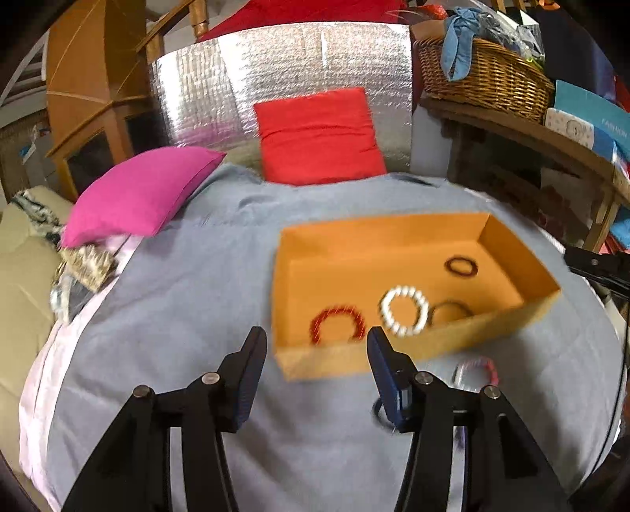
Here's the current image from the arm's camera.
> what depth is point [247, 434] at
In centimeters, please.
Maybe 19.2 cm.
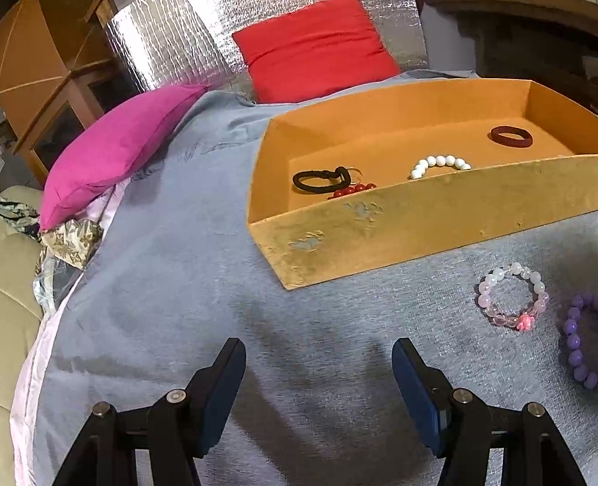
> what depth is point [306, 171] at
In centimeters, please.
Maybe 27.0 cm.
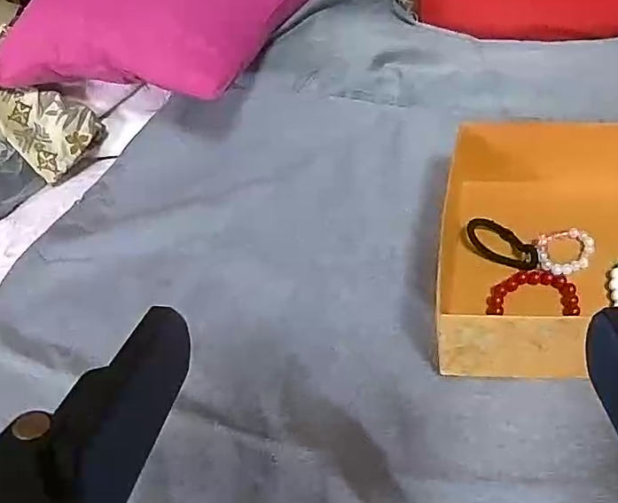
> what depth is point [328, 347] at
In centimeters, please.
Maybe 37.3 cm.
